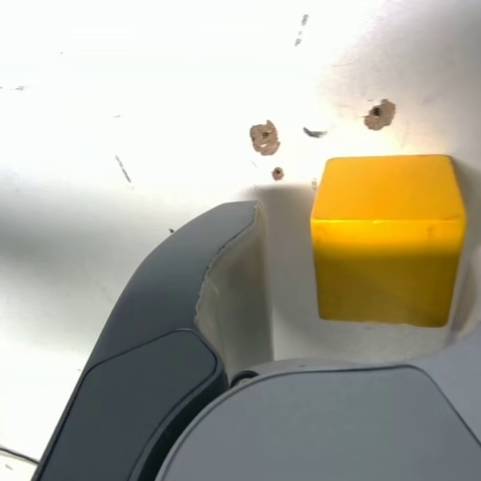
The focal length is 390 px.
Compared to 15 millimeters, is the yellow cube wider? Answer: Yes.
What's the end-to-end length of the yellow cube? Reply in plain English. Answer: Measured end to end, the yellow cube is approximately 53 millimeters.
